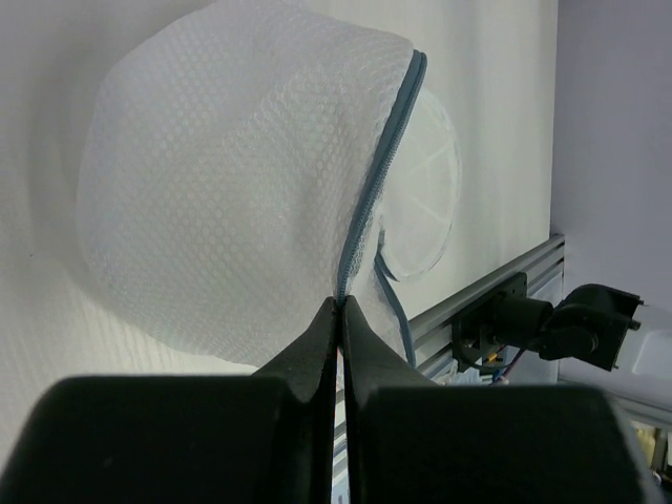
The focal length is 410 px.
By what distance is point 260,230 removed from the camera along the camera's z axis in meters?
0.150

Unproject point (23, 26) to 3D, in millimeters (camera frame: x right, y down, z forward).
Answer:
(-128, -91, 164)

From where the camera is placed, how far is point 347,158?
0.442 ft

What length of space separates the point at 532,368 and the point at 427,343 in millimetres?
367

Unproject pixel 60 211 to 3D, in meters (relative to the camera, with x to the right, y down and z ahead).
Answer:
(-0.124, -0.019, 0.180)

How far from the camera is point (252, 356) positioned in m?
0.169

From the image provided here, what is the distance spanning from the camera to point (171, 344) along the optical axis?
196 millimetres

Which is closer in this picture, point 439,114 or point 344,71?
point 344,71

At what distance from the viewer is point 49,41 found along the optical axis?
0.170 metres

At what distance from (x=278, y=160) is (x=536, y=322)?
1.367ft

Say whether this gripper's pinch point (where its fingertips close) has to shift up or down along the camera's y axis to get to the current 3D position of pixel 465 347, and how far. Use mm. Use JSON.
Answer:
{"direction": "down", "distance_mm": 87}

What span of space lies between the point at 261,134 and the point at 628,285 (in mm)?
749

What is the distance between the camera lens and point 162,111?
0.522 feet

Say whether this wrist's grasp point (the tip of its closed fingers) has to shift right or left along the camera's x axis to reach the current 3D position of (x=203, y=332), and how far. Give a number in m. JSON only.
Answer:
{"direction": "left", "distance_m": 0.056}

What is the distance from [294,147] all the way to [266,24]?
0.184 feet

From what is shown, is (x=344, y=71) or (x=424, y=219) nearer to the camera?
(x=344, y=71)

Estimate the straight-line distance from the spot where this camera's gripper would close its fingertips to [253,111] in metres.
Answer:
0.077

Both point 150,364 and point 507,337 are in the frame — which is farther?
point 507,337

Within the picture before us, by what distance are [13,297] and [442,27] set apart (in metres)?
0.389

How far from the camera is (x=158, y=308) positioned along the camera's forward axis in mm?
174

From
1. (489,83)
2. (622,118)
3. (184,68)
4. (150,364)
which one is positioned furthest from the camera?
(622,118)

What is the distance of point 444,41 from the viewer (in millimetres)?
387

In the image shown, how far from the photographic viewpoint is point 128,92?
16.4 centimetres

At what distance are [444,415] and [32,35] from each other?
0.215 m

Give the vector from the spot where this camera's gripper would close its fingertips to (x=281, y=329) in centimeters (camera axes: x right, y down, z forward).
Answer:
(-2.1, 1.0, 0.6)

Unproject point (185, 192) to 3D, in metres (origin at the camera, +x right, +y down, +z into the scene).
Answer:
(-0.059, -0.023, 0.155)

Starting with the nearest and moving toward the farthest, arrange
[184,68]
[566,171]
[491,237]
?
[184,68], [491,237], [566,171]
